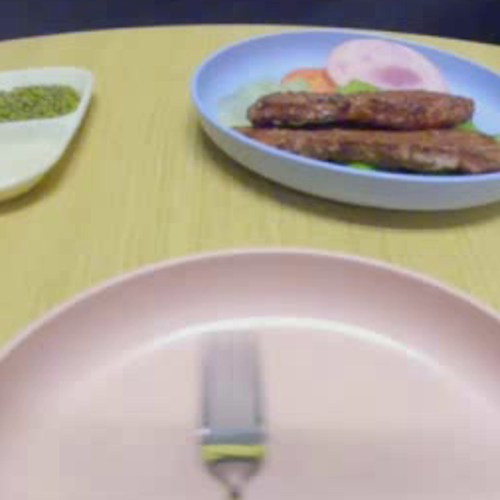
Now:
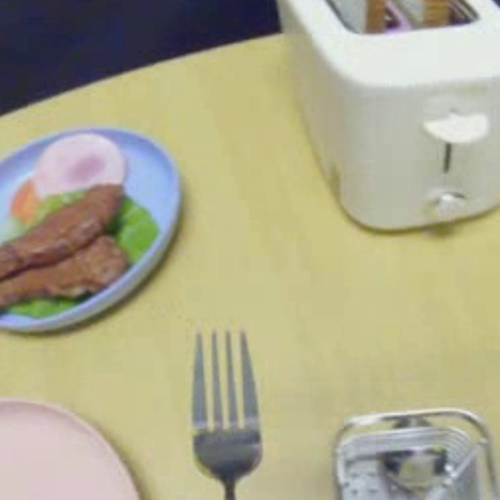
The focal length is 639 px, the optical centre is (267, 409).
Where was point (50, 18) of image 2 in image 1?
out of view
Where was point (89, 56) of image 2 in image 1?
[344, 17]
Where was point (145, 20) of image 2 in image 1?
[416, 4]
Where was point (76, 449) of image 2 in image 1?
[446, 377]
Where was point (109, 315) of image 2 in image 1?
[457, 222]
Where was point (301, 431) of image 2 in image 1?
out of view
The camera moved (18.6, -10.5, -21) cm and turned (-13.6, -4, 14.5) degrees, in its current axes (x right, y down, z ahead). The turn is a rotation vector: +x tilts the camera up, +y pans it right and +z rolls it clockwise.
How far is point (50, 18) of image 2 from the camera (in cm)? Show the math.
Match in image 1: out of view, so can't triangulate
Depth by eye ≈ 54.3 cm
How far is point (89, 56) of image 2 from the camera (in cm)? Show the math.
Match in image 1: (344, 17)
Lens distortion: too large to triangulate
Depth by eye ≈ 61.0 cm
